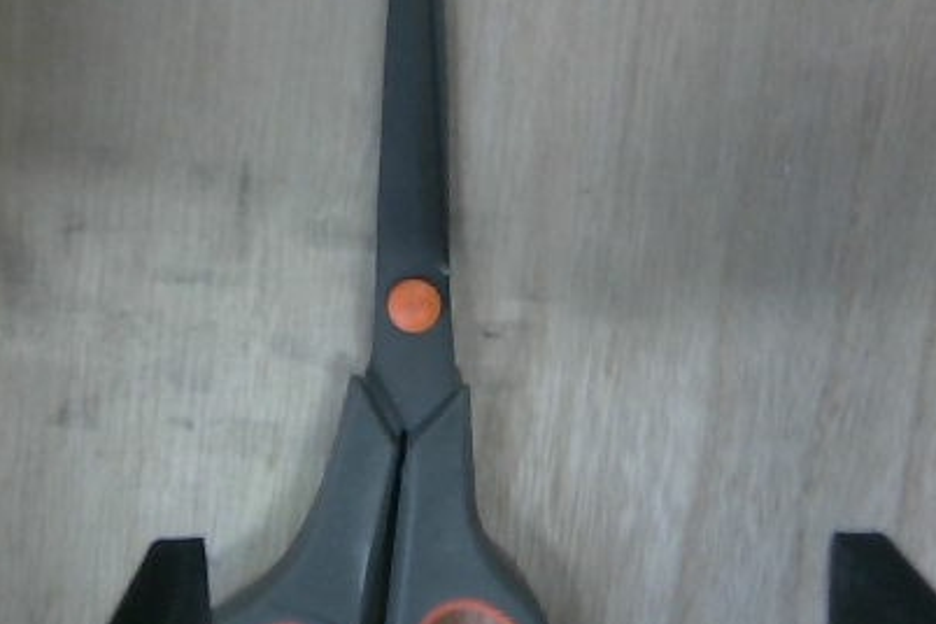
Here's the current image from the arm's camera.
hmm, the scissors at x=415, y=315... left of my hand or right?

left

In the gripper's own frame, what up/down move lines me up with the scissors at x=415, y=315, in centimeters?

up: 2.8

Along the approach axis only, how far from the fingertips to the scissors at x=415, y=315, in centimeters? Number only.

4.4

